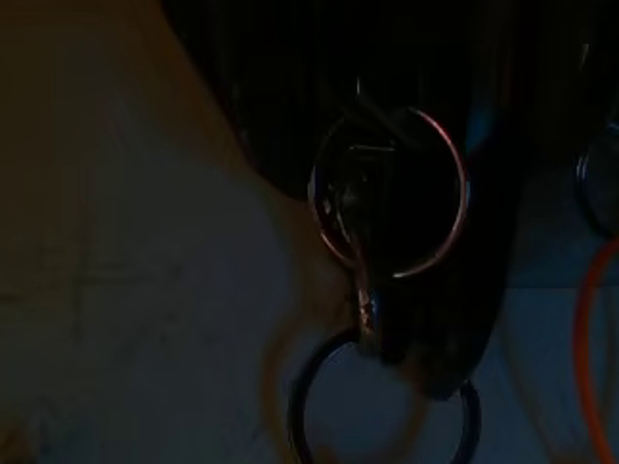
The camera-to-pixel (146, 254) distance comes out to 0.11 m.
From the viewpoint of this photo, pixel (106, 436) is 0.10 m away.
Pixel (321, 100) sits 0.09 m from the camera.
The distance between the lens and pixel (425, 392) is 0.11 m.
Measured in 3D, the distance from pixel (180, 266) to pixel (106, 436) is 0.03 m.
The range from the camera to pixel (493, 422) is 0.11 m.
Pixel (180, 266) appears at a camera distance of 0.11 m.
